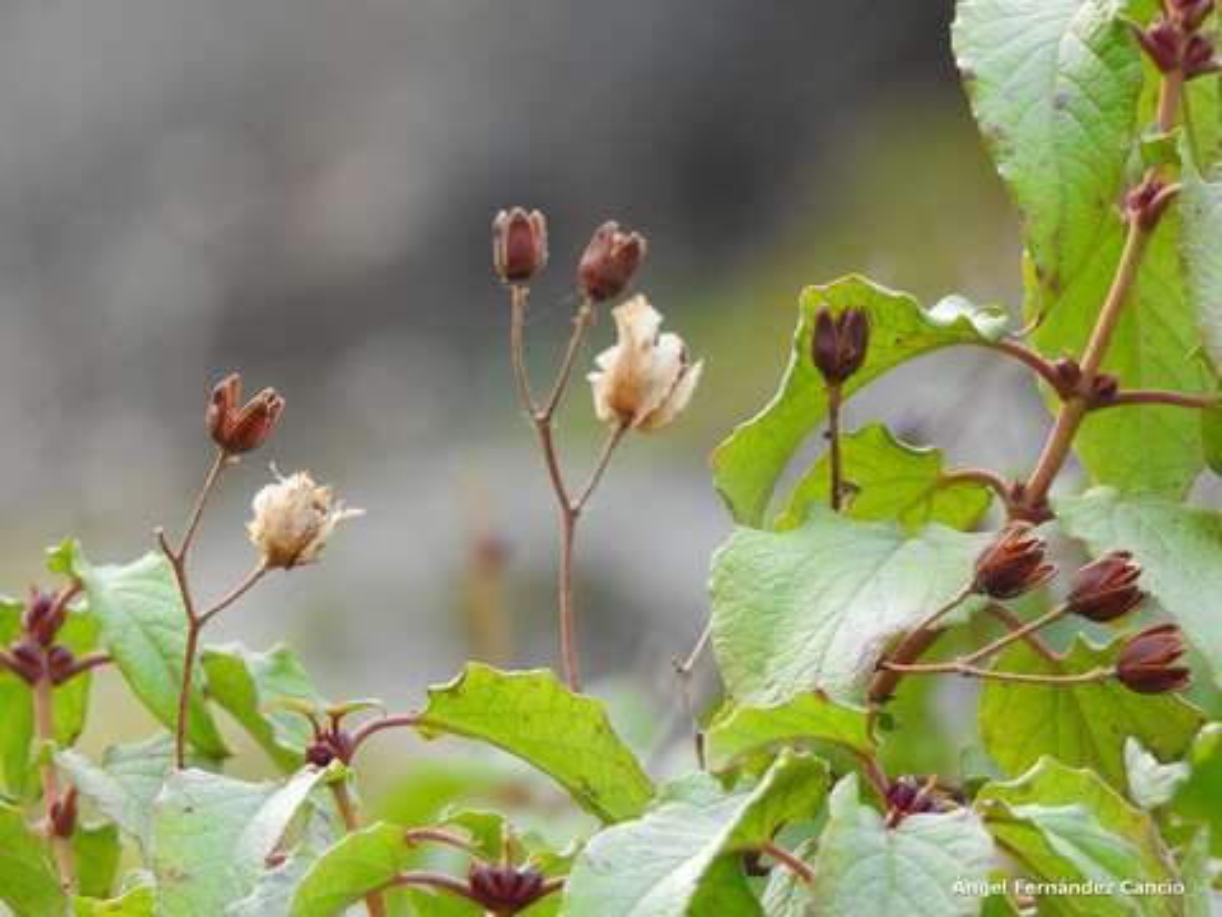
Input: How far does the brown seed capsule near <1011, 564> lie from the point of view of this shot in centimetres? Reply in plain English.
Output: Seen from the camera, the brown seed capsule near <1011, 564> lies at a depth of 35.5 cm.
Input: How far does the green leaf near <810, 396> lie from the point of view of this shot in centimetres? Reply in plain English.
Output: Seen from the camera, the green leaf near <810, 396> lies at a depth of 38.2 cm.
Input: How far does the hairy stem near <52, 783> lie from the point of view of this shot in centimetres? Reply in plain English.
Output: Seen from the camera, the hairy stem near <52, 783> lies at a depth of 41.3 cm.
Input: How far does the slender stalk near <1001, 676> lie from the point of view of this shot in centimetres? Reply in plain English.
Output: Seen from the camera, the slender stalk near <1001, 676> lies at a depth of 34.7 cm.
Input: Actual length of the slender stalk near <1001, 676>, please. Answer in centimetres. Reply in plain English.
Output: At full length, the slender stalk near <1001, 676> measures close to 2.4 cm.
